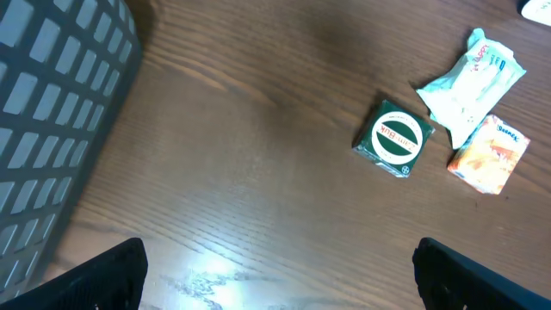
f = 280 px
A string stretched from pixel (269, 74) to pixel (331, 85) would measure 3 inches.
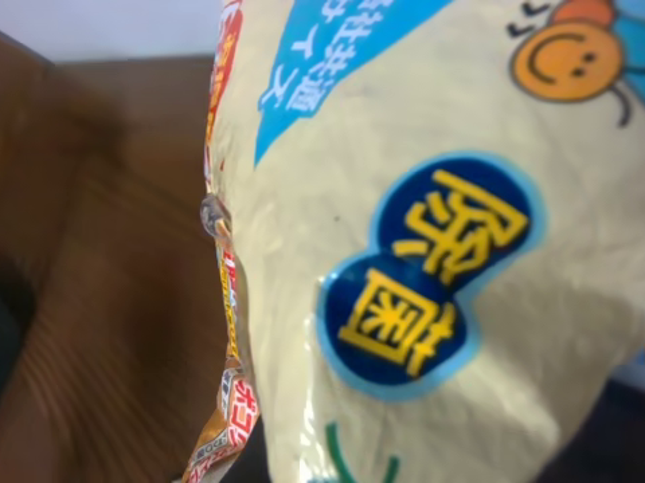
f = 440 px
A string stretched from pixel (328, 419) to pixel (14, 48) would measure 32 inches.
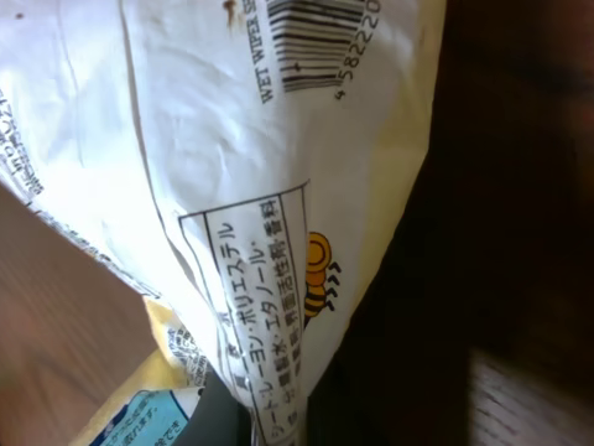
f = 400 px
A string stretched from pixel (254, 307) to pixel (34, 338) would measure 10 inches.
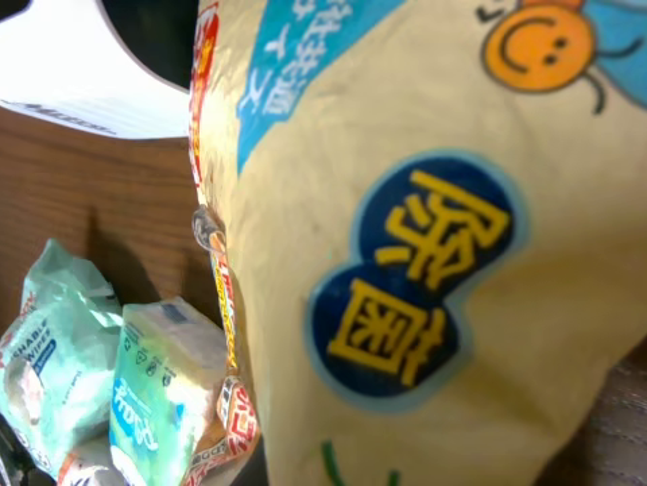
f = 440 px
A string stretched from pixel (89, 343) to pixel (155, 162) would measure 3 inches.
